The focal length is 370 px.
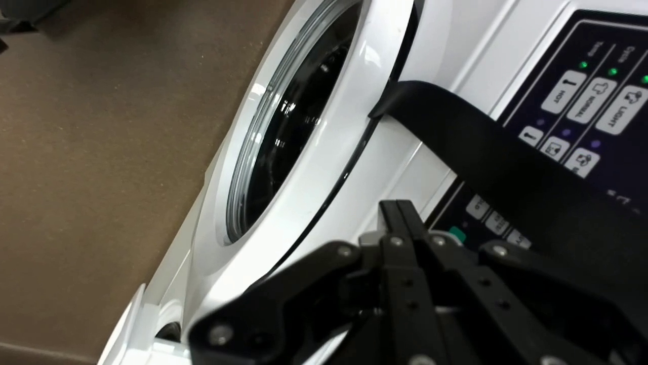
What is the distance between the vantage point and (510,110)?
0.216 meters

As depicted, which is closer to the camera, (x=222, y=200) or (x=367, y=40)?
(x=367, y=40)

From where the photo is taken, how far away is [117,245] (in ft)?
3.630

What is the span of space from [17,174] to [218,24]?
651mm

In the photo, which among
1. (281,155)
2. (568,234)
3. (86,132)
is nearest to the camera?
(568,234)

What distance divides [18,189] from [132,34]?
51.2cm

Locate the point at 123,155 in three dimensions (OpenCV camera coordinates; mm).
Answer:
(-556, -77, 1015)

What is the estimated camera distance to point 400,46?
342mm

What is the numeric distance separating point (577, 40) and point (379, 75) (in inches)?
6.28

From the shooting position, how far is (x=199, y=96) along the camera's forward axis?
39.76 inches

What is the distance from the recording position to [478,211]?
21.1 centimetres

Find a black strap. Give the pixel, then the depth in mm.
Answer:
[471,136], 215 mm

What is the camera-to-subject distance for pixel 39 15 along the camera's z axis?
842 millimetres

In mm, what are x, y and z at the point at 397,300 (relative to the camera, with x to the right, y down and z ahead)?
(17, 28, 90)

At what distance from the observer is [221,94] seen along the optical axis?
1024 mm

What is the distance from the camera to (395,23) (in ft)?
1.103

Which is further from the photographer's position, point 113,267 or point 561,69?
point 113,267

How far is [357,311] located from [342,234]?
7.29 inches

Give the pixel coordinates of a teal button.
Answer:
[457,233]
